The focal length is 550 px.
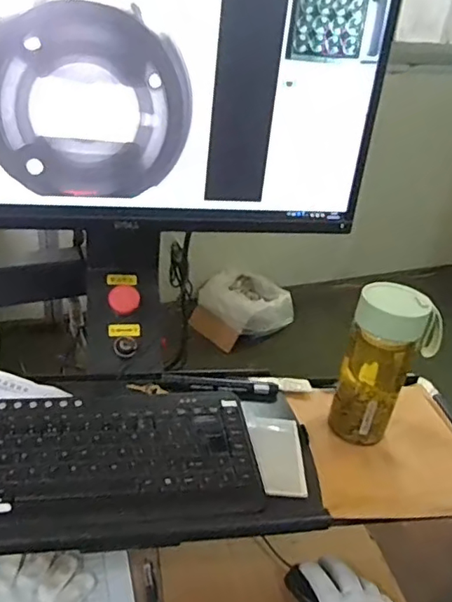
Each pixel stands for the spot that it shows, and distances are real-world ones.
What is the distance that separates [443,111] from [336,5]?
6.649 ft

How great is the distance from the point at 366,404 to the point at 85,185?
0.39 m

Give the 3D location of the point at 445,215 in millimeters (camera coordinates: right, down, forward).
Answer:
(975, -377, 2507)

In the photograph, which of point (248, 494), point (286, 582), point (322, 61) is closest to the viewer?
point (248, 494)

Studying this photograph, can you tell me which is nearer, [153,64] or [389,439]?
[153,64]

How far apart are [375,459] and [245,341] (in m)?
1.53

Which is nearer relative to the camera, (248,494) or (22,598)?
(248,494)

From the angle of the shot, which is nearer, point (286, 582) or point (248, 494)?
point (248, 494)

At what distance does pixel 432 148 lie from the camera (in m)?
2.40

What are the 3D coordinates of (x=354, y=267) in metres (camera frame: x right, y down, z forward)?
(0.569, -0.149, 2.484)

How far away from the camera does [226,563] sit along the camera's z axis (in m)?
0.68

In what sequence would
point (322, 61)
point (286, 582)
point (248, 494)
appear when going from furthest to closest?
1. point (286, 582)
2. point (322, 61)
3. point (248, 494)

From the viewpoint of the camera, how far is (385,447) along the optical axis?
0.64 m

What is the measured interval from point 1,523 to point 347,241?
7.078ft

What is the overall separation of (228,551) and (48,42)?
61.1cm

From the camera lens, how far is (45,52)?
0.53 m

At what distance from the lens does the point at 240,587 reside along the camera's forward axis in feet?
2.15

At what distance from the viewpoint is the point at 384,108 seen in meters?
2.27

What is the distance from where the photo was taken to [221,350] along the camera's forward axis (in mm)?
2132

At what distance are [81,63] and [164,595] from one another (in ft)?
1.93

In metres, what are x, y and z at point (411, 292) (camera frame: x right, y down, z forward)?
(0.195, -0.009, 0.590)

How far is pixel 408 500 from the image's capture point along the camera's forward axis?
564 millimetres

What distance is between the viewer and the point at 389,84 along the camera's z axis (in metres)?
2.27
